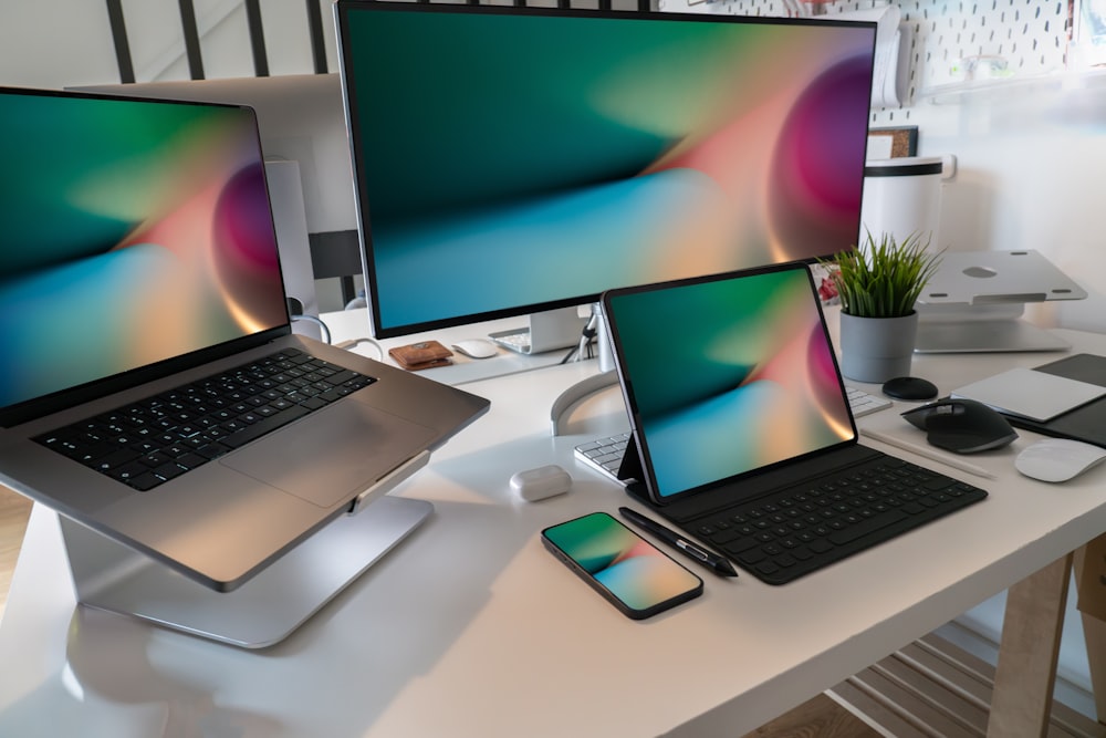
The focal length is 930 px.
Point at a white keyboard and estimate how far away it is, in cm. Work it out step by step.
Location: (617, 443)
Edge pixels: (577, 458), (889, 401)
Size in the image = sqrt((889 - 577)^2 + (458 - 401)^2) = 317 px
Physical size ≈ 32.8 cm
Distance = focal length * physical size / size in the image = 930 * 32.8 / 317 = 96.2 cm
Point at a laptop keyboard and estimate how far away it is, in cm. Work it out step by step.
Location: (204, 418)
Edge pixels: (38, 442), (373, 378)
Size in the image = sqrt((373 - 38)^2 + (442 - 378)^2) = 341 px
Physical size ≈ 28.7 cm
Distance = focal length * physical size / size in the image = 930 * 28.7 / 341 = 78.3 cm
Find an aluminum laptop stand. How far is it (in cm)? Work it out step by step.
Location: (254, 596)
Edge pixels: (82, 603), (430, 510)
Size in the image = sqrt((430 - 82)^2 + (603 - 510)^2) = 360 px
Physical size ≈ 28.9 cm
Distance = focal length * physical size / size in the image = 930 * 28.9 / 360 = 74.7 cm
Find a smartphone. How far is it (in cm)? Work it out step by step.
Location: (622, 564)
Edge pixels: (550, 527), (691, 599)
Size in the image = sqrt((691 - 550)^2 + (599 - 527)^2) = 158 px
Physical size ≈ 12.7 cm
Distance = focal length * physical size / size in the image = 930 * 12.7 / 158 = 74.8 cm
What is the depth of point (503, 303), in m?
0.99
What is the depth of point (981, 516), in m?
0.81
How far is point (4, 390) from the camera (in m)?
0.71
